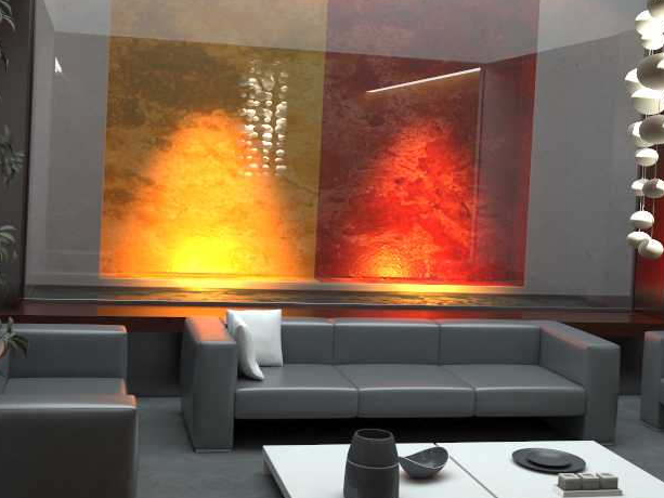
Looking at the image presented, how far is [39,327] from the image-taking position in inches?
227

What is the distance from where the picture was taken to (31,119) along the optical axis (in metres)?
6.95

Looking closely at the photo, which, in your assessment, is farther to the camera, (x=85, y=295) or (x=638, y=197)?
(x=638, y=197)

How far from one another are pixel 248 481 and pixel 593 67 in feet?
15.3

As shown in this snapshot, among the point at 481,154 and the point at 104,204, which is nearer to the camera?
the point at 104,204

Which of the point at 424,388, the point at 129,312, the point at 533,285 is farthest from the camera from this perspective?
the point at 533,285

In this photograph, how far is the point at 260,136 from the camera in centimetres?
737

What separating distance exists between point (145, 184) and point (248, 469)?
261cm

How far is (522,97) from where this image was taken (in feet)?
25.8

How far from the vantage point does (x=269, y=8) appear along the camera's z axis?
7.29m

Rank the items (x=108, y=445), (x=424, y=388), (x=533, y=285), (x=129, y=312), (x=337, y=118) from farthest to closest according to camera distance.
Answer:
(x=533, y=285) → (x=337, y=118) → (x=129, y=312) → (x=424, y=388) → (x=108, y=445)

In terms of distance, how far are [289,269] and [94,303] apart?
151 cm

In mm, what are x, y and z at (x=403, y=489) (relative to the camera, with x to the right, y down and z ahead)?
(351, 1186, 4845)

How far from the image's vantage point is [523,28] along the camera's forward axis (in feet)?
25.6

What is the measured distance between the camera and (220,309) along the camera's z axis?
23.7 ft

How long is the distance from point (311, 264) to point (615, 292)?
2652mm

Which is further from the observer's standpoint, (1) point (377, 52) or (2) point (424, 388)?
(1) point (377, 52)

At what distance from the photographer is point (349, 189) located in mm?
7586

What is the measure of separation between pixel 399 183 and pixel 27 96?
2921 mm

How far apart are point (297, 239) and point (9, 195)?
221cm

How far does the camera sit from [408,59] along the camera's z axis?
7.59 meters

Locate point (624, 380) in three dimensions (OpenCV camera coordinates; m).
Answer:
(2.32, 1.04, 7.80)

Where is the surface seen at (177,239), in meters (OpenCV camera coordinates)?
(-1.18, -0.07, 7.30)
